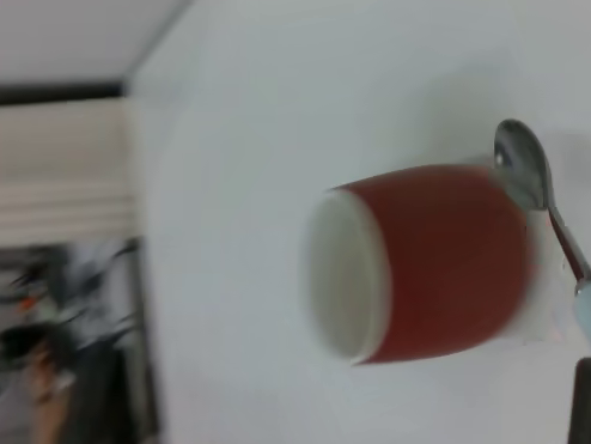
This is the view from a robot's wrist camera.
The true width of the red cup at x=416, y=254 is 4.2 inches.
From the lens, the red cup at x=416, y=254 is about 12.1 inches away.
